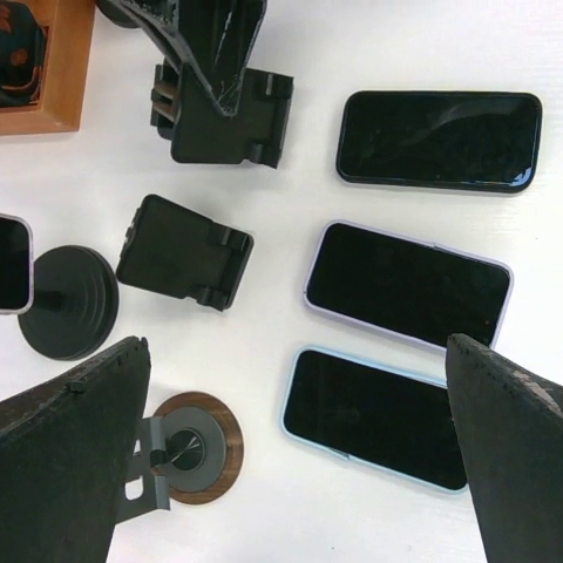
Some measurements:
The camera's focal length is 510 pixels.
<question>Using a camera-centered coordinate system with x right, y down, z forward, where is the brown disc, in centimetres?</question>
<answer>(-9.2, 10.0, 43.8)</answer>
